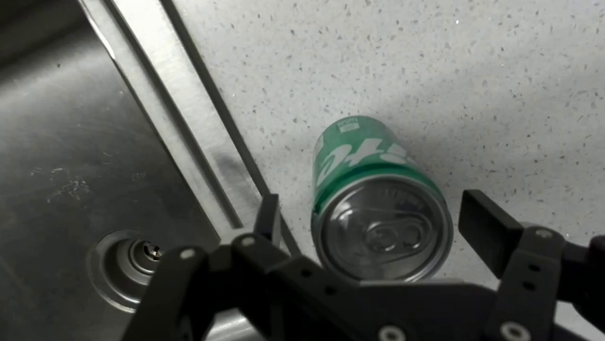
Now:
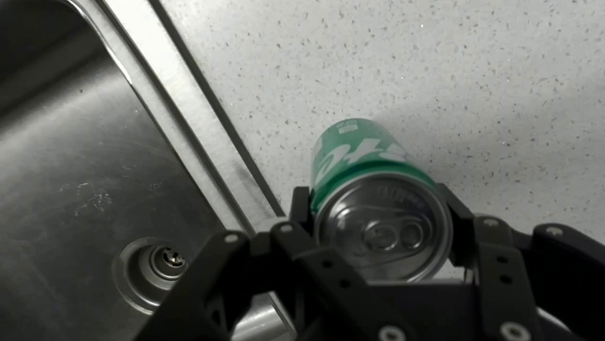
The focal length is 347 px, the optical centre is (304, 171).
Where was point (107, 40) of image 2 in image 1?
[89, 9]
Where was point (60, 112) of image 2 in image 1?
[33, 87]
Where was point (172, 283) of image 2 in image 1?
[150, 278]
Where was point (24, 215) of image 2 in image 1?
out of view
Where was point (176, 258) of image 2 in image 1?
[157, 251]
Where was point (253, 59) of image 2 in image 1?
[261, 45]
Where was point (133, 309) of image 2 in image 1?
[108, 304]
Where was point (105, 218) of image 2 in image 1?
[81, 207]
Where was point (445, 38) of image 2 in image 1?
[480, 38]
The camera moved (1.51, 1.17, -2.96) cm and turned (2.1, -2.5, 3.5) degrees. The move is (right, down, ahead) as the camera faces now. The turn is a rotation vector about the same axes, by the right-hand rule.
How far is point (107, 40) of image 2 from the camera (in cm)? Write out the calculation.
In image 1: (89, 9)
Lens distortion: small
Without the rotation = (89, 9) rotated by (-2.1, 2.5, -3.5) degrees = (104, 40)
Parallax in x = 104 - 107 = -3 px, too small to triangulate
Depth ≈ 24.8 cm
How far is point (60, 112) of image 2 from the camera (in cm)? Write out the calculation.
In image 1: (33, 87)
Lens distortion: small
Without the rotation = (33, 87) rotated by (-2.1, 2.5, -3.5) degrees = (54, 118)
Parallax in x = 54 - 60 = -6 px, too small to triangulate
Depth ≈ 39.2 cm
